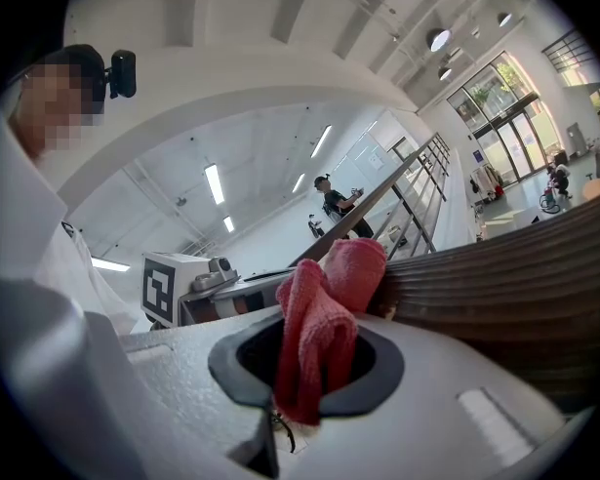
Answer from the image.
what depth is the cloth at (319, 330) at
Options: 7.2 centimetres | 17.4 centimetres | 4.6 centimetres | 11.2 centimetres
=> 7.2 centimetres
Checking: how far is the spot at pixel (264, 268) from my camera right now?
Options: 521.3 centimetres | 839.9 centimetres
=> 521.3 centimetres
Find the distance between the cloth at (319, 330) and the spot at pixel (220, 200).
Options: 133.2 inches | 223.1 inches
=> 133.2 inches
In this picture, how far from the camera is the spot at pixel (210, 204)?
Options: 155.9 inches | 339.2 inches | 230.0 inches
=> 155.9 inches
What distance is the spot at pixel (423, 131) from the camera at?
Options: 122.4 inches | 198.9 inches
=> 122.4 inches
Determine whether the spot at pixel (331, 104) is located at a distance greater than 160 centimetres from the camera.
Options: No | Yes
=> Yes
